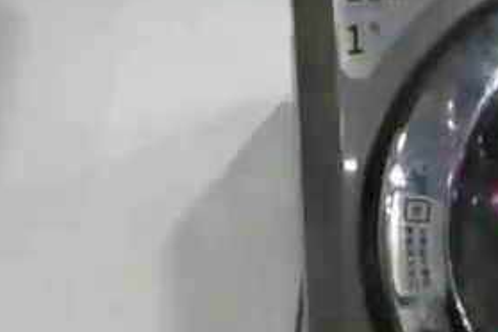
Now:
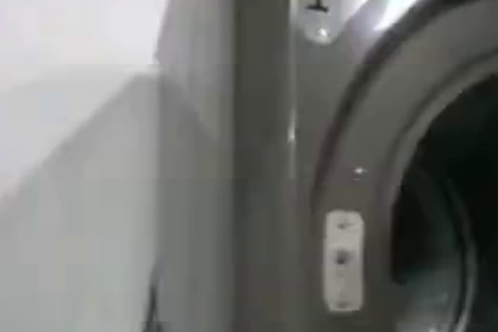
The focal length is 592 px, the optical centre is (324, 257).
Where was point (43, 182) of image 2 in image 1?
[214, 200]
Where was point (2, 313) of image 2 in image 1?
[191, 306]
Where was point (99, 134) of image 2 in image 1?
[253, 156]
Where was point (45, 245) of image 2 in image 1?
[218, 250]
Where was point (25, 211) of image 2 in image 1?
[202, 224]
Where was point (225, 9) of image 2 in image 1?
[293, 63]
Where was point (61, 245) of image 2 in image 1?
[230, 249]
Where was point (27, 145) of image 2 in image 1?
[200, 171]
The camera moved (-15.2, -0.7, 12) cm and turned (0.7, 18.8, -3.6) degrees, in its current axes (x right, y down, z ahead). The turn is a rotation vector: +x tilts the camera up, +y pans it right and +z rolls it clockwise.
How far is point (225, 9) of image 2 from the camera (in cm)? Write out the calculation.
Match in image 1: (293, 63)
Lens distortion: small
Without the rotation = (293, 63) rotated by (-0.7, -18.8, 3.6) degrees = (101, 49)
Parallax in x = 101 - 225 = -124 px
Pixels from centre = 101 - 324 = -223 px
Depth = (focal length * move right - pixels from centre * move ahead) / parallax = (592 * (-15.2) - (-223) * 12) / (-124) = (-8998.4 - (-2676)) / (-124) = -6322.4 / (-124) = 51.0 cm
